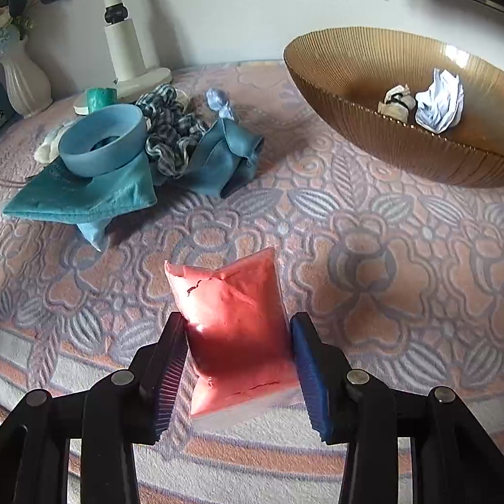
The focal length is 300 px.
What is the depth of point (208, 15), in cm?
37.2
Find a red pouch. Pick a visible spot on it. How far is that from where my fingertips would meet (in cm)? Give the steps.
Where the fingertips would meet: at (238, 326), depth ≈ 12.9 cm
Red pouch: at (234, 312), depth ≈ 10.9 cm
Ahead = object depth - fingertip depth = 10.9 - 12.9 = -2.0 cm
Right of the fingertips ≈ -0.2 cm
Down from the fingertips ≈ -1.1 cm
Total distance = sqrt(ahead^2 + right^2 + down^2) = sqrt((-2.0)^2 + (-0.2)^2 + (-1.1)^2) = 2.3 cm
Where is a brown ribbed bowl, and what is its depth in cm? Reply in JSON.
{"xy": [336, 81], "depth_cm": 27.8}
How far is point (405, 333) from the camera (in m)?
0.14
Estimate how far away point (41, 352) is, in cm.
16.0
